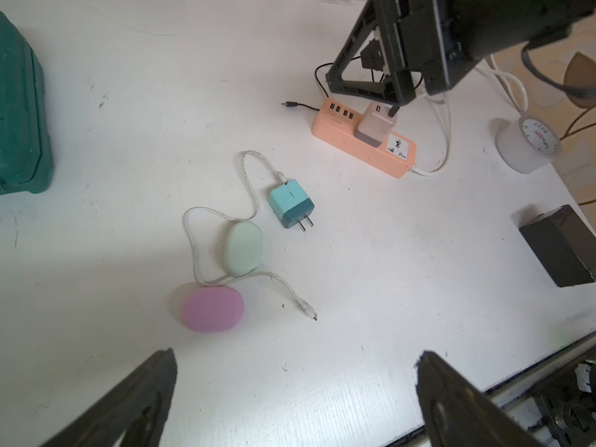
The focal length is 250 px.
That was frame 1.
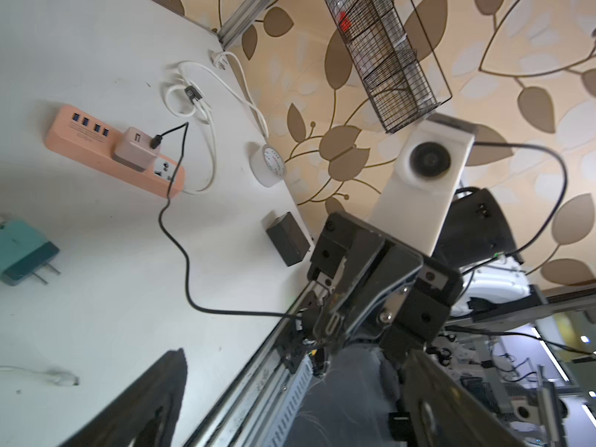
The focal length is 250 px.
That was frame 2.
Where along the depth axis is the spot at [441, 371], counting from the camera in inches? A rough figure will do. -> 3 inches.
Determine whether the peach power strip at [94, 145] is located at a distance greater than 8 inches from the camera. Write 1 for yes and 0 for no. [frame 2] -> 1
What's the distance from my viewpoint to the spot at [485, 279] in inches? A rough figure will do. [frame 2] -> 14 inches.
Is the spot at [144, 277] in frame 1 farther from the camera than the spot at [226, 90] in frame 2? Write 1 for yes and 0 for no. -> 0
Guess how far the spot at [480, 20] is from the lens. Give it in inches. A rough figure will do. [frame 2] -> 21 inches.
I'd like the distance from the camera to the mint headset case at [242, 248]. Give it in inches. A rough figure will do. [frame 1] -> 10 inches.
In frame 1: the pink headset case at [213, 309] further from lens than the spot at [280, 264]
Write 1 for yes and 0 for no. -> 0
